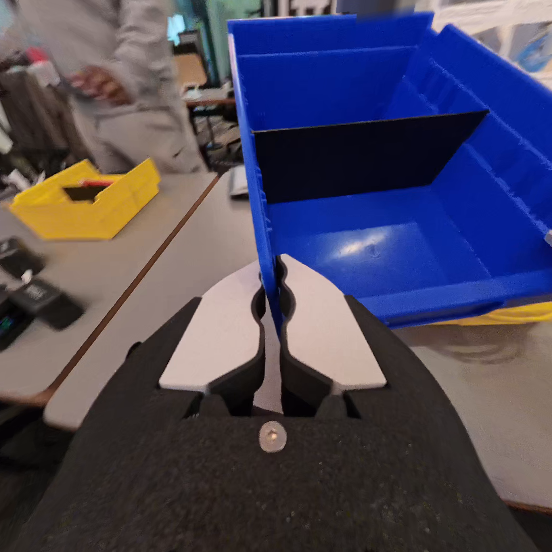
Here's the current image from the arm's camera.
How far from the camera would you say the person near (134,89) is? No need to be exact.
approx. 67cm

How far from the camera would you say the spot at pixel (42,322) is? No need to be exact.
approx. 40cm

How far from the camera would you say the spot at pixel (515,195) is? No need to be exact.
approx. 18cm

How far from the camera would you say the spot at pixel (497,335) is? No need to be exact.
approx. 31cm

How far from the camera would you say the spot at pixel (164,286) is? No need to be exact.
approx. 42cm

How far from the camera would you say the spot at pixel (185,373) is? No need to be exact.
approx. 7cm

